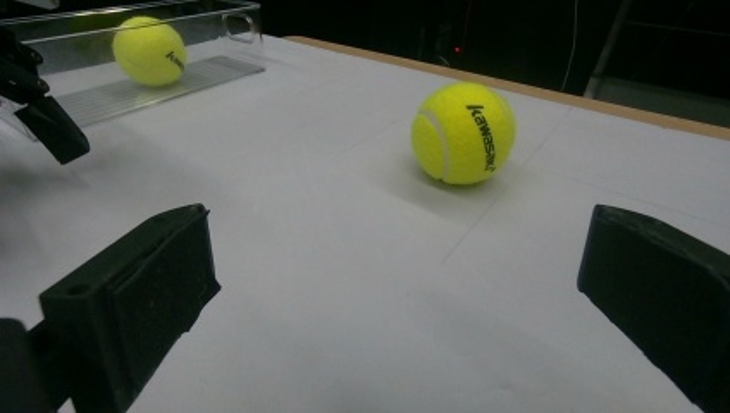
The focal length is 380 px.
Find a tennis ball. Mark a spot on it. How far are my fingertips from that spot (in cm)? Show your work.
Where the fingertips would meet: pixel (393, 228), depth ≈ 11.2 cm
Tennis ball: pixel (462, 128), depth ≈ 22.0 cm
Ahead = object depth − fingertip depth = 22.0 − 11.2 = 10.8 cm
Right of the fingertips ≈ 4.9 cm
Down from the fingertips ≈ -5.3 cm
Distance = √(ahead² + right² + down²) = √(10.8² + 4.9² + (-5.3)²) = 13.0 cm
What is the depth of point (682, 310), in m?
0.068
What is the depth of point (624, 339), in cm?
16.5
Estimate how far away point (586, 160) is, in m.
0.295
